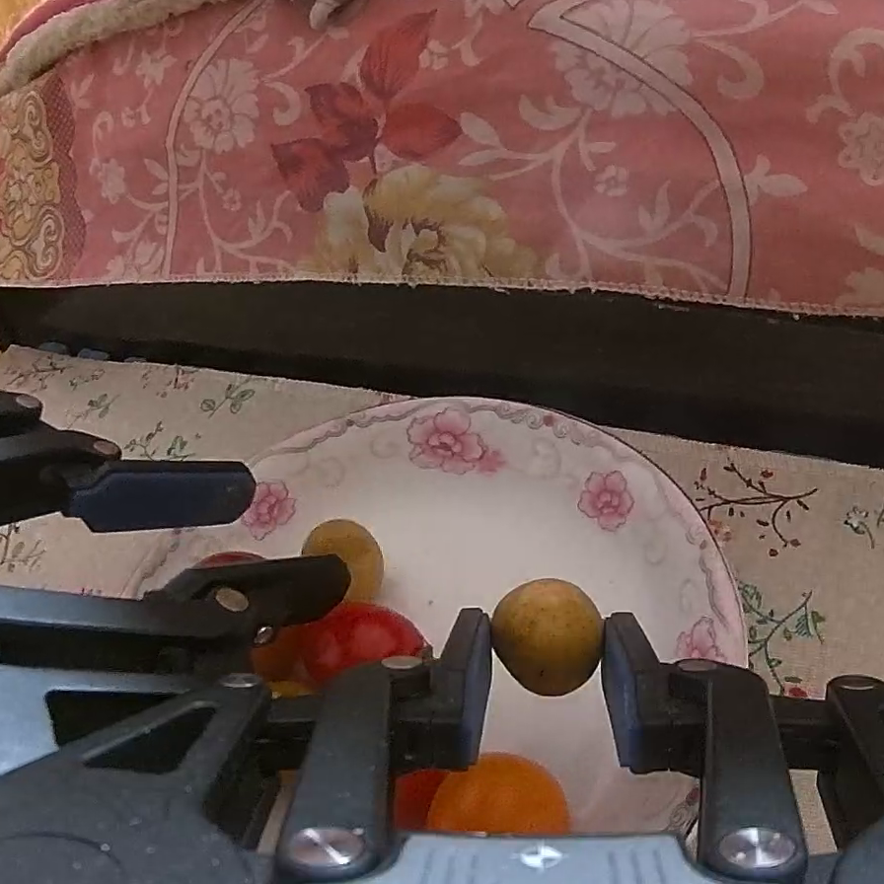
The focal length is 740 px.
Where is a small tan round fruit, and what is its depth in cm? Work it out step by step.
Location: (546, 626)
Endpoints: (507, 593), (589, 675)
Size in pixels = sqrt((589 - 507)**2 + (675 - 593)**2) = 116 px
Actual size ~ 2.2 cm
Depth = focal length * actual size / size in pixels = 740 * 2.2 / 116 = 14.0 cm
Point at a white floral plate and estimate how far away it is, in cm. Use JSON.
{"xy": [475, 496], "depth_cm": 23.4}
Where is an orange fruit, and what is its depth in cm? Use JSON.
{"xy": [502, 794], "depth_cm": 14.5}
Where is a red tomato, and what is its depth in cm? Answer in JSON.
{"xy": [354, 634], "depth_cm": 18.2}
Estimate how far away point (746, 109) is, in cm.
18.6
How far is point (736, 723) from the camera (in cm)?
8.2
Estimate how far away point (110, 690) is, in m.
0.099
